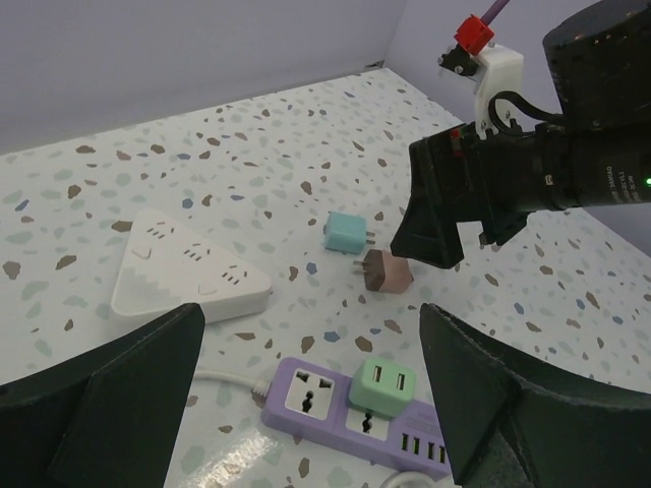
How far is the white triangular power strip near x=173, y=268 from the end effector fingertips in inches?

9.0 inches.

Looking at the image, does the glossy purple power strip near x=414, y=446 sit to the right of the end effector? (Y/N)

Y.

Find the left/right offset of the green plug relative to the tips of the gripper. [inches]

Right: 1.8 inches.

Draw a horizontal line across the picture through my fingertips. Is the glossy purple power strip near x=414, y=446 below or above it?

Below.

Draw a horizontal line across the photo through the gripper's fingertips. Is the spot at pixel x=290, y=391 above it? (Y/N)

N.

